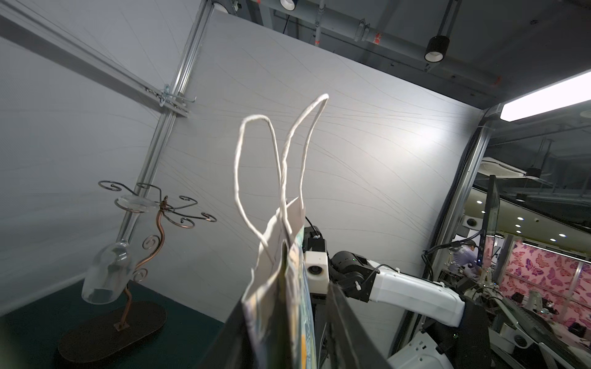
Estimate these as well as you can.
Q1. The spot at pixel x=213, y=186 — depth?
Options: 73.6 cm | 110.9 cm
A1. 73.6 cm

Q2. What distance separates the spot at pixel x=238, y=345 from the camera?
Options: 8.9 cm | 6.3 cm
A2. 6.3 cm

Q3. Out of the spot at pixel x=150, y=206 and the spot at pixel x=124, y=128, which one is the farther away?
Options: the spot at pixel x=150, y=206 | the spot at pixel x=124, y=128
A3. the spot at pixel x=124, y=128

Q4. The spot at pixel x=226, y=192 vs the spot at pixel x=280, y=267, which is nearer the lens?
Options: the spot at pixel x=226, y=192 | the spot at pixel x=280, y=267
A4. the spot at pixel x=280, y=267

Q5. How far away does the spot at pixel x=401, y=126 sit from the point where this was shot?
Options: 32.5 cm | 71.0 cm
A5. 71.0 cm

